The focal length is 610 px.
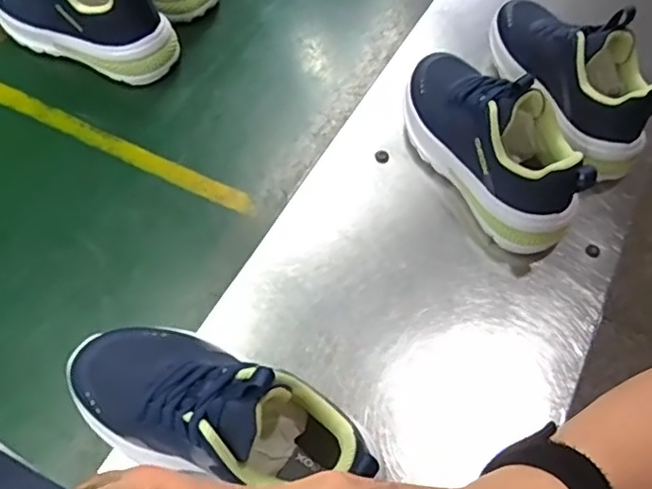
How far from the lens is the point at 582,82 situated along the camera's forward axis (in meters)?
0.469

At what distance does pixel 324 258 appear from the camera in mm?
473

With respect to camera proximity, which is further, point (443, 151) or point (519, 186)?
point (443, 151)

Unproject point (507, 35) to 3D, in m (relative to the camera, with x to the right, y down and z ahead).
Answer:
(0.168, -0.193, 0.550)

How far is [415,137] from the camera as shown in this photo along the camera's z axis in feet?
1.718

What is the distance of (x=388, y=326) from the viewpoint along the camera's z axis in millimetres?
445

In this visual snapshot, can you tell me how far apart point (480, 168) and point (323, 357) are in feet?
0.616

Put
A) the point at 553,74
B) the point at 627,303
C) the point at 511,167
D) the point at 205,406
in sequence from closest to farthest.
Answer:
the point at 205,406, the point at 511,167, the point at 553,74, the point at 627,303

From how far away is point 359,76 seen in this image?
0.618 metres

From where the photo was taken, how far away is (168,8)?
24.62 inches

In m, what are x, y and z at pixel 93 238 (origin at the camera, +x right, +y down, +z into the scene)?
(-0.193, -0.005, 0.530)

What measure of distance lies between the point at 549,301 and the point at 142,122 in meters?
0.404

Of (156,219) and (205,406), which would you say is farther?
(156,219)

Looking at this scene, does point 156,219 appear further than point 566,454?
Yes

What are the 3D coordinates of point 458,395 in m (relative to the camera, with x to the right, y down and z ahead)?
(0.093, 0.106, 0.417)

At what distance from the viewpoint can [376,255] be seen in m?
0.473

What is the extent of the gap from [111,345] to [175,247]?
14.8 cm

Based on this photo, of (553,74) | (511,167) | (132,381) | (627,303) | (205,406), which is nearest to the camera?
(205,406)

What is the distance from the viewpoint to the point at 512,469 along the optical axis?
0.249m

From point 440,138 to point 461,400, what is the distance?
0.215m

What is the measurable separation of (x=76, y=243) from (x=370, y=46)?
0.345 meters

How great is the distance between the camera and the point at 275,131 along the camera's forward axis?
58.5 cm

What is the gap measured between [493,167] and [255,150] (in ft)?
0.752
